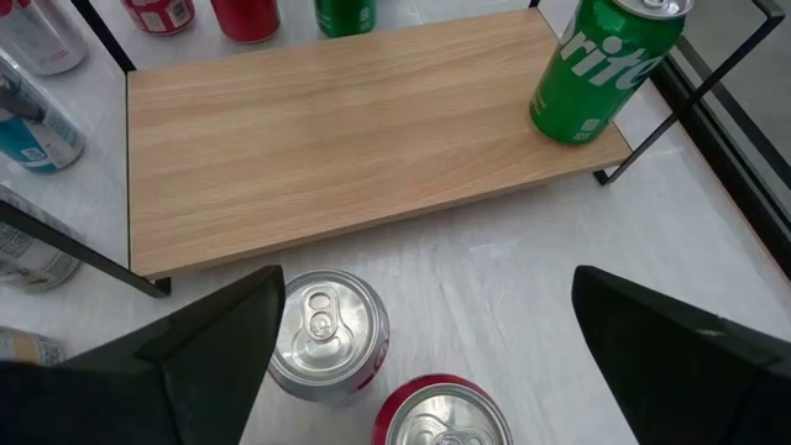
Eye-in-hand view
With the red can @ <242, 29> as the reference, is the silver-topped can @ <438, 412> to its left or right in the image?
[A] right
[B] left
A
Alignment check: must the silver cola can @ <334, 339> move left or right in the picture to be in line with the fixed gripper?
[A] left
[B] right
B
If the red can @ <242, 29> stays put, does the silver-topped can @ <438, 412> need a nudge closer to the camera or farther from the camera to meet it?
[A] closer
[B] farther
B
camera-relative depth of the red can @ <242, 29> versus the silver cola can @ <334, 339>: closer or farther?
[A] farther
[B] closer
A
